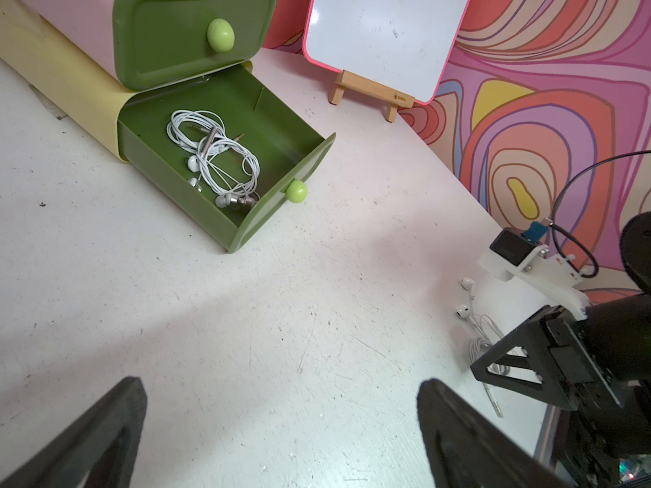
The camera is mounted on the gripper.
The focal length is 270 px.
- Please state the horizontal and vertical adjustment that aligns the gripper's axis with the drawer knob @ (219, 29). I need it in centimeters. Positive means left and down.
= (+5.7, -13.2)
- how much do we shift the wrist sideways to center the fingers on the screwed white bracket @ (551, 275)
I need it in centimeters. Positive means left.
= -25.0
- Moving forward 10 centimeters along where it's aimed, does the hand stay short of the drawer knob @ (219, 29)? Answer yes or no.
= Yes.
